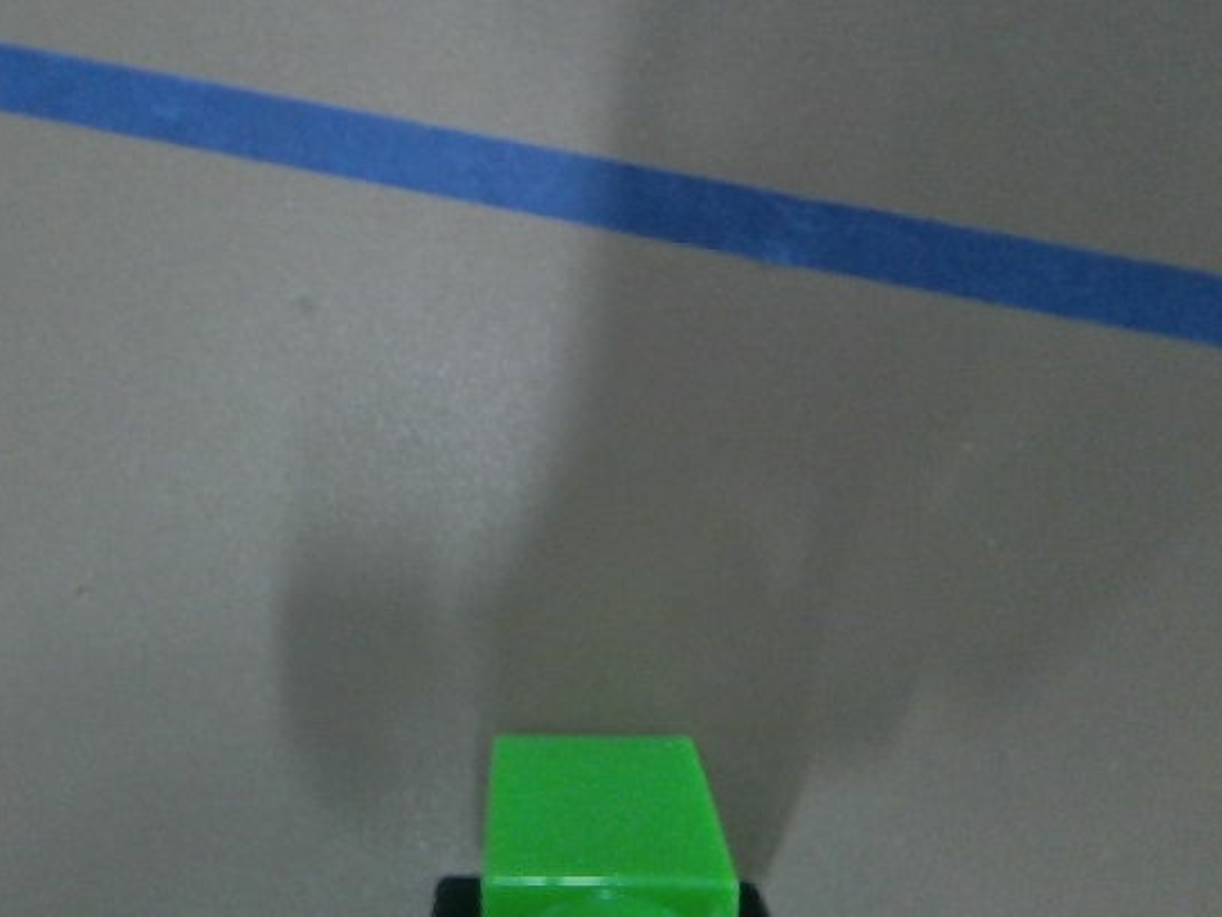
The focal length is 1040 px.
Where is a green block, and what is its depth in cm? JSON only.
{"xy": [603, 828], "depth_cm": 13.5}
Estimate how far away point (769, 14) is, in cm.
14.9
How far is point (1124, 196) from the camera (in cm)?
14.8
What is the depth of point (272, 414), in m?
0.161
